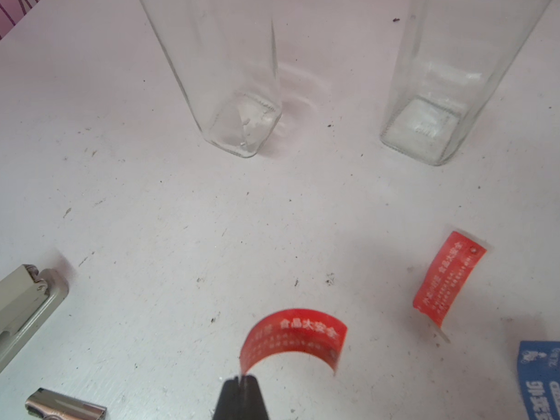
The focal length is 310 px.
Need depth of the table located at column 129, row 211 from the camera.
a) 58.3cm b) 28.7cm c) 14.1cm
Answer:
b)
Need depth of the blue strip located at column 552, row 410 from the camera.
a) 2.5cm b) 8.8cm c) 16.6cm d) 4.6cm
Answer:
c)
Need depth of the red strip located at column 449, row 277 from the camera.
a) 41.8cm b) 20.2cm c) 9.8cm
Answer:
b)
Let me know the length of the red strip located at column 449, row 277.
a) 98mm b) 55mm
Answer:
b)
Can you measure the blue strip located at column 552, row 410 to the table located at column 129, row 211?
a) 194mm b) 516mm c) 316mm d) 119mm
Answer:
c)
